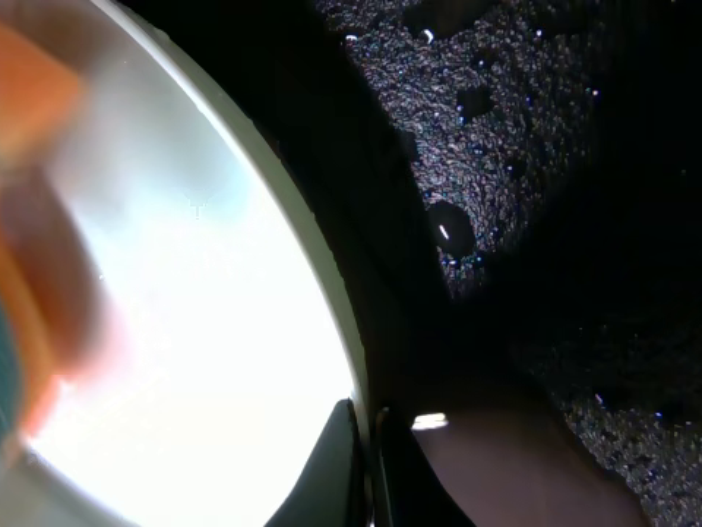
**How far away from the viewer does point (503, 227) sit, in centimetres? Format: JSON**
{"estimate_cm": 8.1}

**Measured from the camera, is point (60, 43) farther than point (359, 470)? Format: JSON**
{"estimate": true}

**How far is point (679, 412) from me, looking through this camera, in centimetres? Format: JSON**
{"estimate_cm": 8.1}

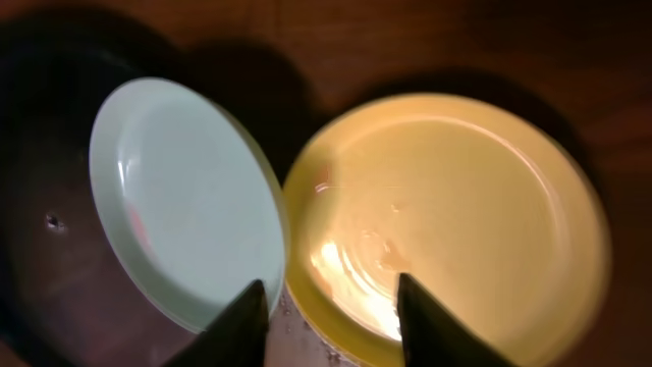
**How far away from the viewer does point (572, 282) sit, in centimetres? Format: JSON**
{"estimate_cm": 18.9}

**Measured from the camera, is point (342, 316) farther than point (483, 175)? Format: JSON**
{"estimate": true}

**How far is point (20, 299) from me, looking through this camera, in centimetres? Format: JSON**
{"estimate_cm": 35.7}

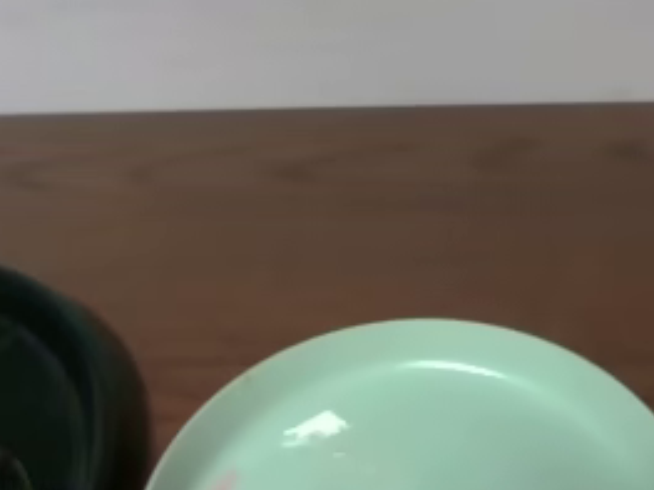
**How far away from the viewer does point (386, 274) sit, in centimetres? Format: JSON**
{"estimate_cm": 42.8}

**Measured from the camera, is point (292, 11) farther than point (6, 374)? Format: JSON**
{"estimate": true}

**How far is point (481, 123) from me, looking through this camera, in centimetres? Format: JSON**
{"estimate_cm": 57.7}

